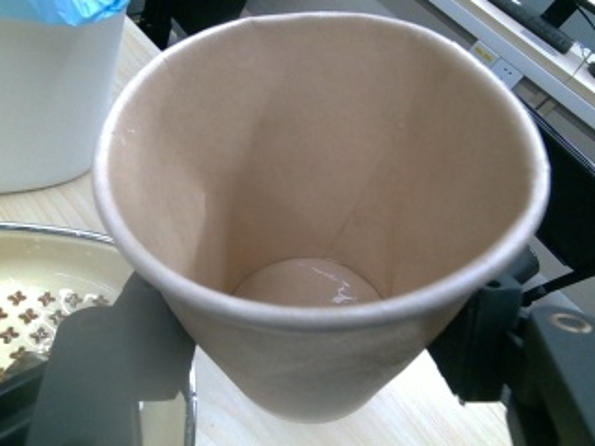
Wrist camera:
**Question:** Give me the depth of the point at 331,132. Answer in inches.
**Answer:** 4.3 in

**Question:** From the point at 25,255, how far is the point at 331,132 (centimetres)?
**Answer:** 16.5 cm

